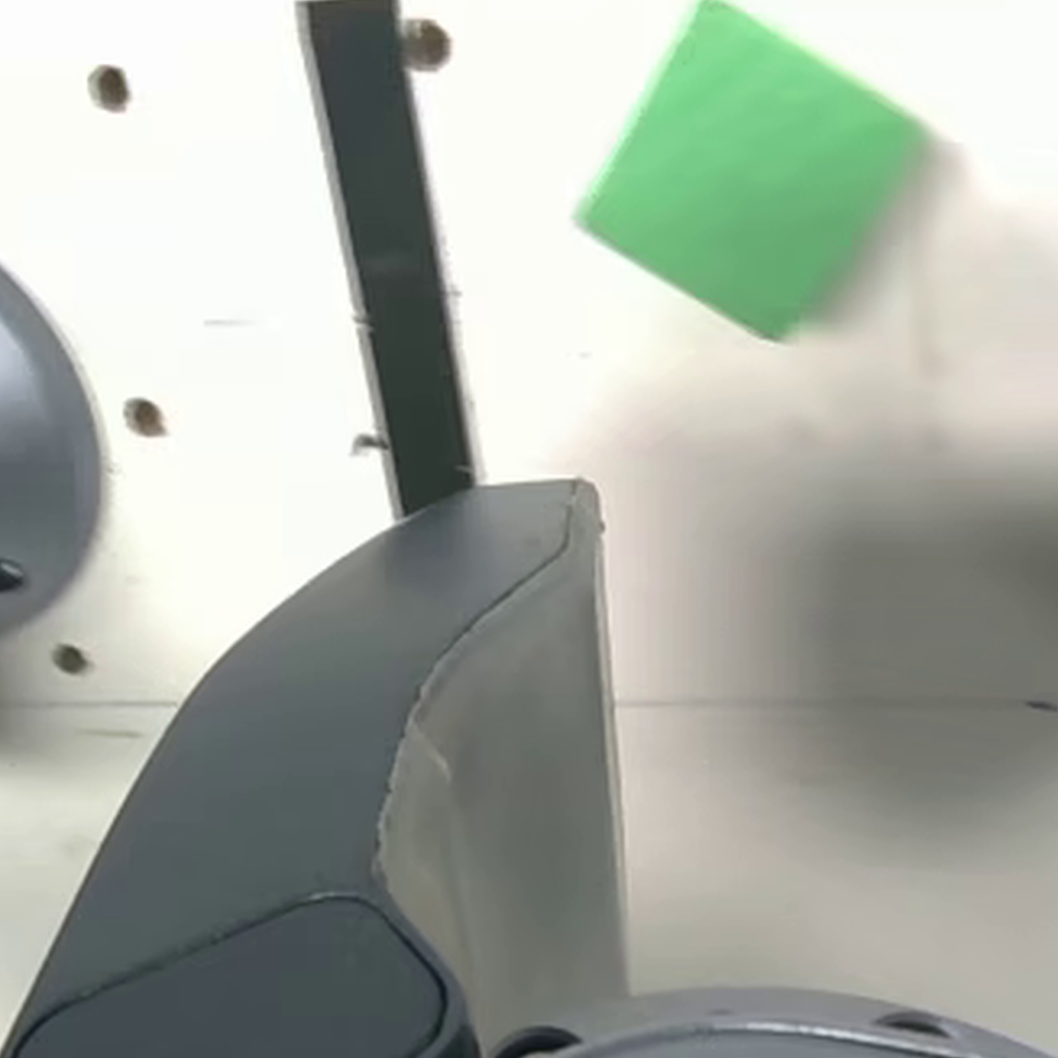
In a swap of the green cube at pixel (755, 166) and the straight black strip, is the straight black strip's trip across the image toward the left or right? right
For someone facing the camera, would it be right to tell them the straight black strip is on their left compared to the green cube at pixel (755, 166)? no
